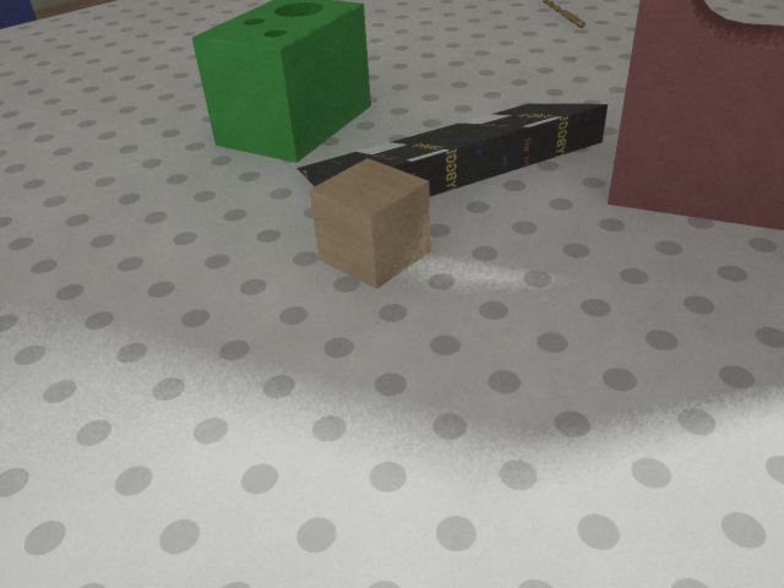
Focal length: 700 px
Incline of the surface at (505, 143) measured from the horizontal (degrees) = 90
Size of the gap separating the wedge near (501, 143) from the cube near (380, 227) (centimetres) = 0.8
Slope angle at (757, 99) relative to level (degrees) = 90
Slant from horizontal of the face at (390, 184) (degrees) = 0
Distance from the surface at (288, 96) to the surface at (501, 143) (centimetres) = 10.0
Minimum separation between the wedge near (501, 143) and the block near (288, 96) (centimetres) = 0.5
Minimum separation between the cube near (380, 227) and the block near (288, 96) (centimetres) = 7.2
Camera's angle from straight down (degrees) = 52
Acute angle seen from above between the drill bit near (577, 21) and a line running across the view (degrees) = 78
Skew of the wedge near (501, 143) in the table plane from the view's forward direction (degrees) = 64
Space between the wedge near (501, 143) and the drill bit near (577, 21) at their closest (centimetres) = 13.5
